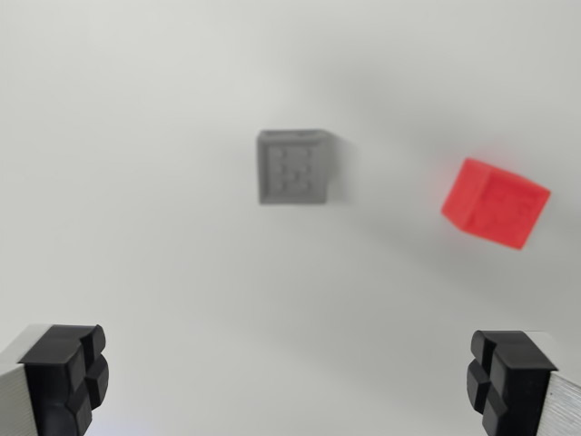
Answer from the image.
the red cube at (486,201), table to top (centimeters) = 5.2
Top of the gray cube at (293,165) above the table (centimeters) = 5.3
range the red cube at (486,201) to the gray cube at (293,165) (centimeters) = 15.6
